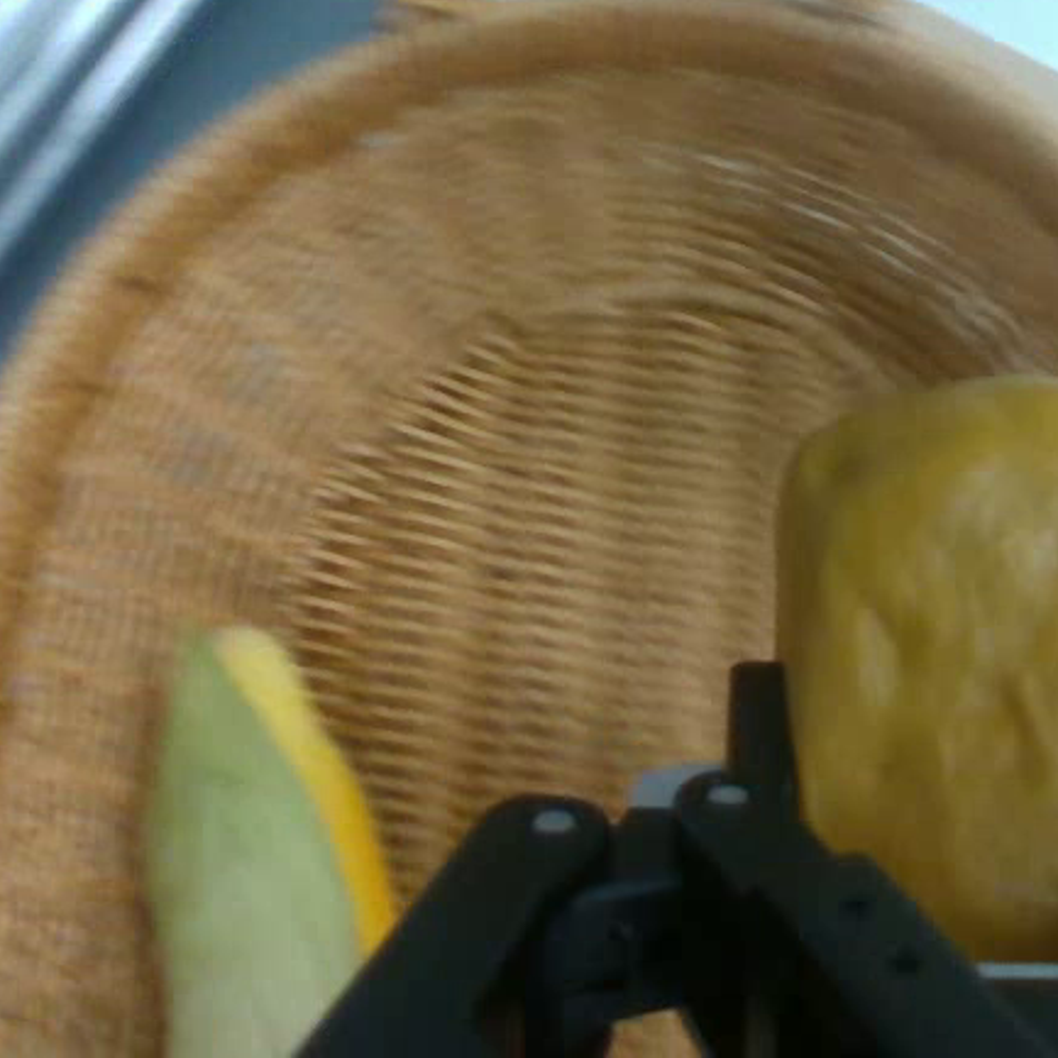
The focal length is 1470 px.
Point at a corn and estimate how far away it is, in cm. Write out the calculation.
Position in the image: (260, 851)
Edge pixels: (144, 857), (375, 828)
Apparent size = √((375 - 144)² + (857 - 828)²) = 233 px
Physical size ≈ 4.7 cm
Depth = focal length · physical size / apparent size = 1470 · 4.7 / 233 = 29.7 cm
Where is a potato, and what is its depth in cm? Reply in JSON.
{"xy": [998, 656], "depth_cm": 14.8}
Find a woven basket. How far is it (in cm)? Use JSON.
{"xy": [550, 445], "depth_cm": 36.9}
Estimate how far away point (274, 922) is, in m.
0.30
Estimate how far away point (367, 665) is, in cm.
35.7
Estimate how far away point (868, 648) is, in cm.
14.9
